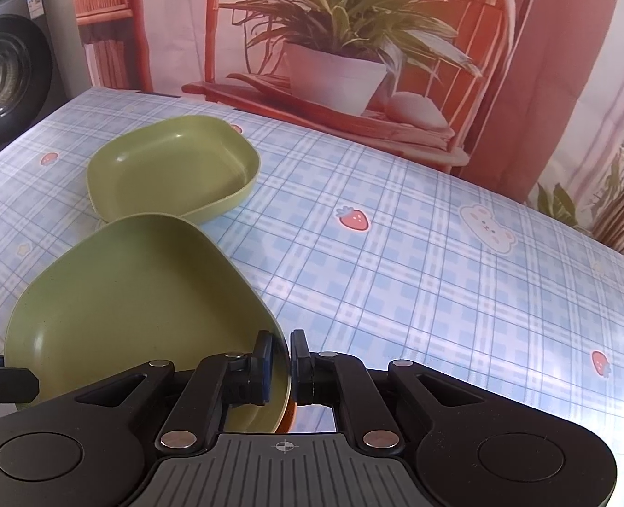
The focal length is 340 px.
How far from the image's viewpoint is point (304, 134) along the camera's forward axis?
14.89 inches

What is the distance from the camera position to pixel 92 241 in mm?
153

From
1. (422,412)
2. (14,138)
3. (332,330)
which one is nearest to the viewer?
(422,412)

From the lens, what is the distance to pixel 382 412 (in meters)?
0.066

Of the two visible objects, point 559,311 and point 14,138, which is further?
point 14,138

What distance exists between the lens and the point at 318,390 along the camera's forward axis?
9.6cm

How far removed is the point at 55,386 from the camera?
13.0 cm

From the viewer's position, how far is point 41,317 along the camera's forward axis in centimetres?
13.9

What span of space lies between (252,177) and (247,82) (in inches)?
11.48

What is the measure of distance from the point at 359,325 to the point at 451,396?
0.505 ft

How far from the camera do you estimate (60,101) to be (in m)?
1.040

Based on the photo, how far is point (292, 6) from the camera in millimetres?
363

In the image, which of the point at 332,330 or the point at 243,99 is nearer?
the point at 332,330

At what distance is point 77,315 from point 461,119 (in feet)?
1.572

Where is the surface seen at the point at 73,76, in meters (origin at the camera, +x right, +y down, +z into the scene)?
(-0.940, -0.728, 1.006)

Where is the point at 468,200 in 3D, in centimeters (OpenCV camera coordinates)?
(16.6, -5.6, 33.5)

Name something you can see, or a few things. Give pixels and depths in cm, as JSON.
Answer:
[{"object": "green plate", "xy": [140, 299], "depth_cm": 16.2}, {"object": "blue plaid cloth", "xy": [412, 258], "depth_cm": 27.2}]

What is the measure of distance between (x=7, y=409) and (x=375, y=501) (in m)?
0.251
